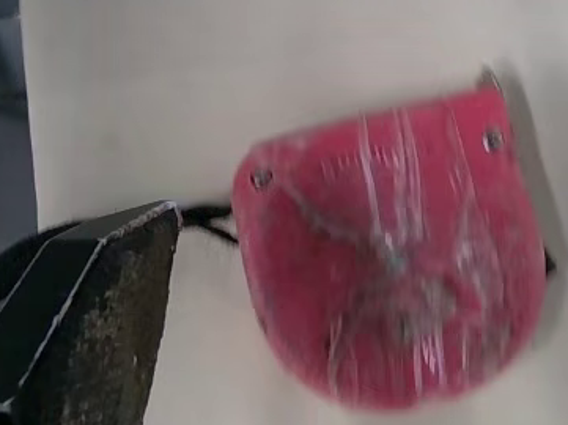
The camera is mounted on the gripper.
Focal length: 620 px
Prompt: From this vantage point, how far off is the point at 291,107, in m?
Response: Depth: 0.138 m.

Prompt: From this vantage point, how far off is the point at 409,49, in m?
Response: Depth: 0.139 m.

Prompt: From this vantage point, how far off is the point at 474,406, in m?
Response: Depth: 0.124 m.

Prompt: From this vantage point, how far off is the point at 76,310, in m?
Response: Depth: 0.066 m.

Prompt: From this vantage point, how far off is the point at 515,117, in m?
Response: Depth: 0.136 m.

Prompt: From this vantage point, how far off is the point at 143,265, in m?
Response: Depth: 0.086 m.

